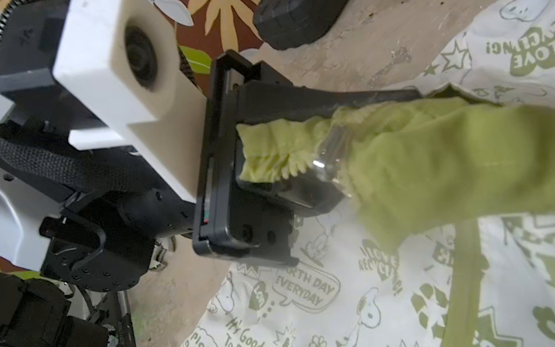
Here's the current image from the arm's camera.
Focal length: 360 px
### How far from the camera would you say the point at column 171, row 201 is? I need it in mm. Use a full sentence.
The range from the camera to the point at column 171, row 201 is 215 millimetres.

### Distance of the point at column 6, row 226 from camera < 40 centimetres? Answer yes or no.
yes

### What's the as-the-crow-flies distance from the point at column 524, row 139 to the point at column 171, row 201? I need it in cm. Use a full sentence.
The distance from the point at column 524, row 139 to the point at column 171, row 201 is 18 centimetres.

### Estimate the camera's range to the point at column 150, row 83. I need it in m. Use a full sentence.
The camera sees the point at column 150, row 83 at a depth of 0.12 metres.

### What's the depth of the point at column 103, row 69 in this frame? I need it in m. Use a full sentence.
The point at column 103, row 69 lies at roughly 0.10 metres from the camera.

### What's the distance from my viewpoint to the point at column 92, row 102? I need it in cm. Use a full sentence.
From where the picture was taken, the point at column 92, row 102 is about 11 centimetres away.

